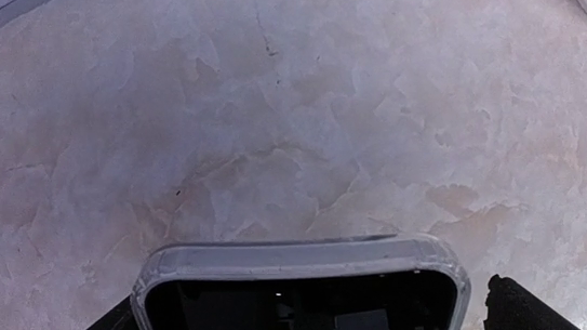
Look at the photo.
How far off is the phone at (298, 322) from the hand's fingertips?
Approximately 2.5 centimeters.
